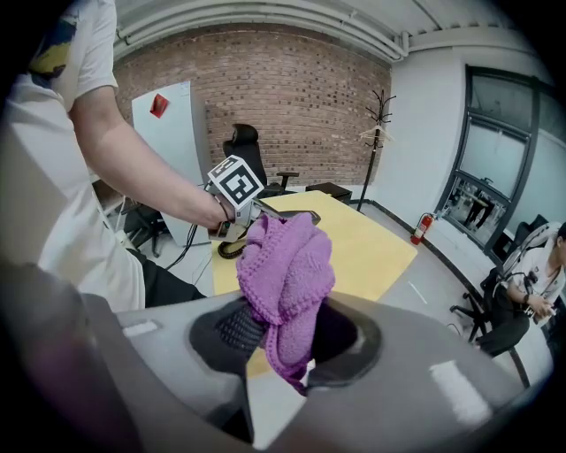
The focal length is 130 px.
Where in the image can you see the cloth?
(287,274)

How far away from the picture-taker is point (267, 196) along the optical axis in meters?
0.944

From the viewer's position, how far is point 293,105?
130.3 centimetres

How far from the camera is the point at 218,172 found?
0.211m

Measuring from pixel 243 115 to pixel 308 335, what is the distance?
72.33 inches

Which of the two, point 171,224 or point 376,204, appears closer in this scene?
point 171,224

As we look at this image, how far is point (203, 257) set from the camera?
4.047 ft

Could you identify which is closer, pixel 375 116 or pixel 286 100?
pixel 286 100

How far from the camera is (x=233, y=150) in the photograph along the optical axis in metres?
0.989

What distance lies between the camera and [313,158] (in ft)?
5.774

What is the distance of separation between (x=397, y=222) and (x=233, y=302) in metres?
2.585

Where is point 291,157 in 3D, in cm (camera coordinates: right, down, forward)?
(5.7, -88.2, 168.1)

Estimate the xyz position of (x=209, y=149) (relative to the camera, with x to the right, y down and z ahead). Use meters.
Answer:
(-0.921, -0.869, 1.324)

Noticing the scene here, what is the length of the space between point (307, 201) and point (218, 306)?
2.062 feet

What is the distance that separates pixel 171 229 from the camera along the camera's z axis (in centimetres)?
114.7

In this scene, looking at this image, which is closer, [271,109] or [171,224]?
[171,224]

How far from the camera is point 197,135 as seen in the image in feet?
2.916

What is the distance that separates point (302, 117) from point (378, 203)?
198.2 centimetres
